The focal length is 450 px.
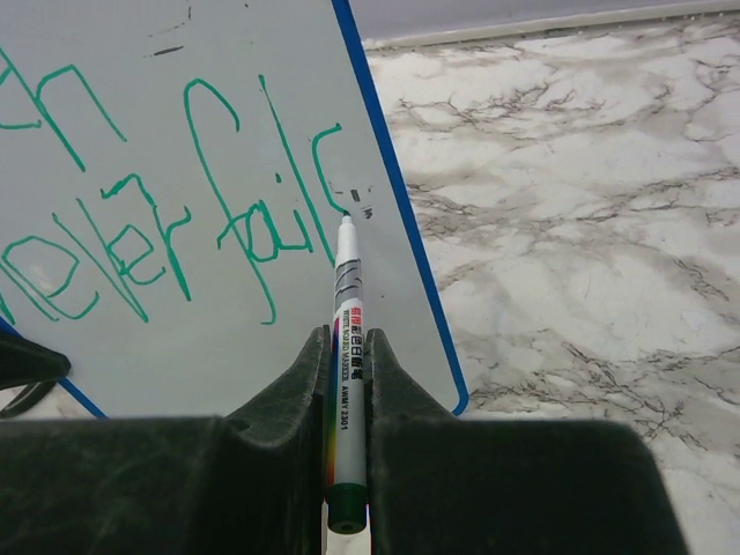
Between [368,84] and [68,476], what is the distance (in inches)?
6.34

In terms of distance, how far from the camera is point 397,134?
45.5 cm

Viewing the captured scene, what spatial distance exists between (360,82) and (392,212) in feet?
0.183

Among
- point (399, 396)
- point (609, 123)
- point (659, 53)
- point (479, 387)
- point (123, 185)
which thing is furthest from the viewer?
point (659, 53)

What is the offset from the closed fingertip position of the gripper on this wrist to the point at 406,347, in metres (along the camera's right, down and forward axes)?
(0.024, 0.017, 0.099)

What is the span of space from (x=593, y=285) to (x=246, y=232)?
0.252m

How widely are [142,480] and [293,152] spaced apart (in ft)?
0.537

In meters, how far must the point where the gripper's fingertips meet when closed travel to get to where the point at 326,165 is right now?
0.077

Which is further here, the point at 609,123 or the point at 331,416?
the point at 609,123

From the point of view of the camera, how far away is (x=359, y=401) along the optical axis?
11.0 centimetres

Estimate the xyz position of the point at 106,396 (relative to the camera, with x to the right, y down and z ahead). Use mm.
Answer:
(-151, 65, 254)

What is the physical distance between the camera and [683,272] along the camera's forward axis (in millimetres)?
316

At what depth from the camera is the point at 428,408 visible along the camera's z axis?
0.084m

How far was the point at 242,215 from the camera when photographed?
0.645 ft

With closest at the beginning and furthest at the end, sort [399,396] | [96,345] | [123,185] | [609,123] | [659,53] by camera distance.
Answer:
[399,396] → [123,185] → [96,345] → [609,123] → [659,53]

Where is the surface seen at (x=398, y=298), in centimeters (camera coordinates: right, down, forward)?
(1.2, 0.9, 22.8)

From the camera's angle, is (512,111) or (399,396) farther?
(512,111)

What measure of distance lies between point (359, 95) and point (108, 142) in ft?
0.327

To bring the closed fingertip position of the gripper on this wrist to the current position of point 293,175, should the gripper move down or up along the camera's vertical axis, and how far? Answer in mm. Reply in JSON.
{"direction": "up", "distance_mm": 63}

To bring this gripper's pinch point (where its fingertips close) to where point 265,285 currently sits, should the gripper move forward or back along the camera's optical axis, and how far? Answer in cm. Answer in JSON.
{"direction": "forward", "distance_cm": 6.9}

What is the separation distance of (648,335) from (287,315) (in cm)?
23.9

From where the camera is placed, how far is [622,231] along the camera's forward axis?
34.2cm

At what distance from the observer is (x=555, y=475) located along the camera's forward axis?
0.105 ft

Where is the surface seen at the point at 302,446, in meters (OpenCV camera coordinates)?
(-0.011, 0.026, 0.071)

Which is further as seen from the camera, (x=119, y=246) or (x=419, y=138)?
(x=419, y=138)

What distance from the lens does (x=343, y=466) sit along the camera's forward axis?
96 mm

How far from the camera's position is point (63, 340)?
9.06 inches
